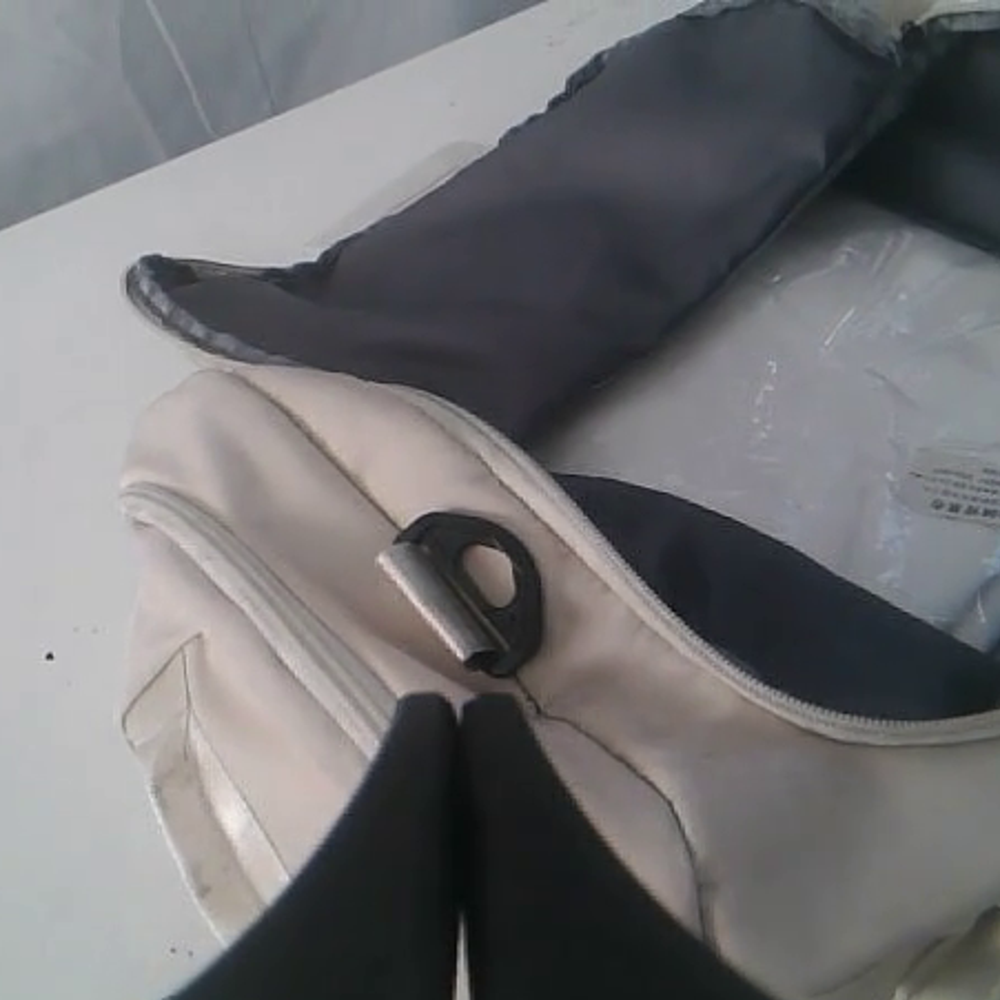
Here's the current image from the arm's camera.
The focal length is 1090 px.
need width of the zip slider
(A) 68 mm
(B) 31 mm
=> (B) 31 mm
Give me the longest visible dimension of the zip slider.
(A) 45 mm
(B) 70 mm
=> (A) 45 mm
